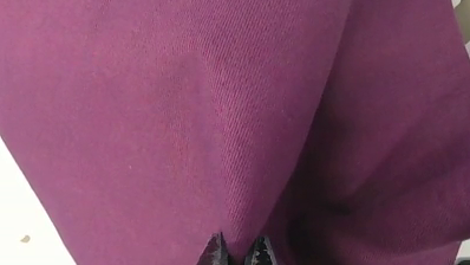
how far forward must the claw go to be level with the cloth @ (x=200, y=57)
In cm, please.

3.5 cm

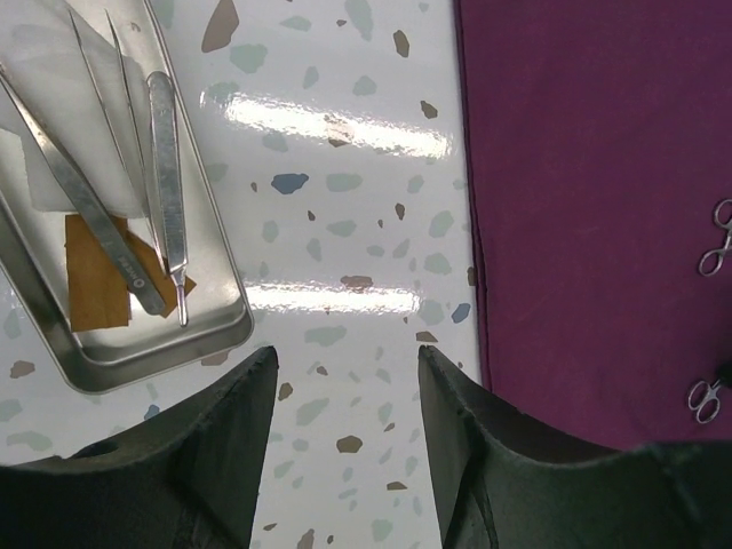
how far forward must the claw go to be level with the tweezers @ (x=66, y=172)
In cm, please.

8.1 cm

